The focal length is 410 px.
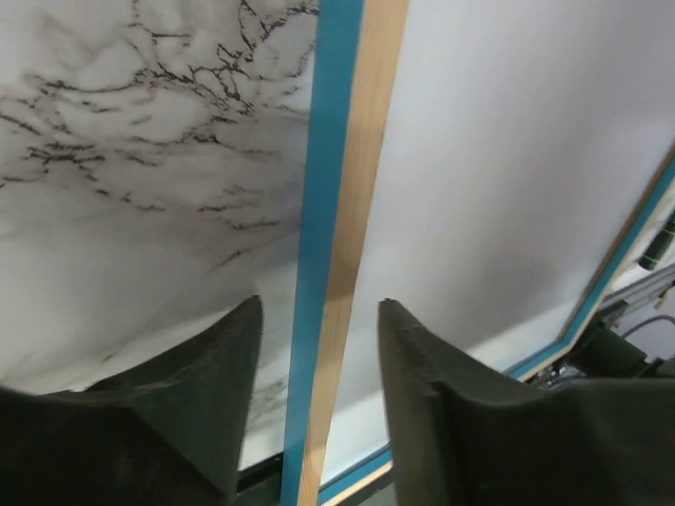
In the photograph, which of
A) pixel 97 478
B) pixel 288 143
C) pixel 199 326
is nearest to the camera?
pixel 97 478

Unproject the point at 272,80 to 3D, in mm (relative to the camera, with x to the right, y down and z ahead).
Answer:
(-19, -50, 116)

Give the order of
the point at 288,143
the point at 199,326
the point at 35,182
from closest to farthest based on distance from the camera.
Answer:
the point at 35,182 < the point at 288,143 < the point at 199,326

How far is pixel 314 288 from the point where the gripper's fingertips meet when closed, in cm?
1.3

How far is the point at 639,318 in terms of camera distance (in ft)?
2.27

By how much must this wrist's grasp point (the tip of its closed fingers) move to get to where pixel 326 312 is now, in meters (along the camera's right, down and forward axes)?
(0.001, 0.003, 0.013)

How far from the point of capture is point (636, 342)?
2.368 feet

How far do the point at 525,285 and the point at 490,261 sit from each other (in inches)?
3.04

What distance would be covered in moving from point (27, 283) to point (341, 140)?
9.5 centimetres

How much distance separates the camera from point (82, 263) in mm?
114

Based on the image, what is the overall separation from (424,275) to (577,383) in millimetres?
187

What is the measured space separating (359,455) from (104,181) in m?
0.25

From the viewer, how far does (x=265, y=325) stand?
17.1cm

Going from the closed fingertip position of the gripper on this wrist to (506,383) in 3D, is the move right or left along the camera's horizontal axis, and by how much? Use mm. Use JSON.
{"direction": "right", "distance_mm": 37}

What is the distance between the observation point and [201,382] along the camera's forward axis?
80mm

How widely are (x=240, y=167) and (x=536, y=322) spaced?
0.34m

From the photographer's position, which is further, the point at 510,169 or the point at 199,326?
the point at 510,169

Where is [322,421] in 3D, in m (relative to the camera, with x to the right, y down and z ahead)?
(-0.009, 0.083, 0.210)

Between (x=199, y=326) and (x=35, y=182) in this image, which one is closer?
(x=35, y=182)

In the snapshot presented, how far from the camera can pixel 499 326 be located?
0.33 m

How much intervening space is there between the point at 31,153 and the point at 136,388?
62 mm

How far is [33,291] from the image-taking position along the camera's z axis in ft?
0.36

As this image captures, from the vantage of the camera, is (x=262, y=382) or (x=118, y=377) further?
(x=262, y=382)

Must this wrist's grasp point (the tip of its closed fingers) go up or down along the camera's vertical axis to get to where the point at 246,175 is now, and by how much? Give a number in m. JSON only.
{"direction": "up", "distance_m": 0.044}

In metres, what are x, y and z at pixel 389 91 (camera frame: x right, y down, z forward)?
(0.015, -0.051, 0.126)

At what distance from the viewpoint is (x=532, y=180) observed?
231mm

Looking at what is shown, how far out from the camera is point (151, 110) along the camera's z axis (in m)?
0.10
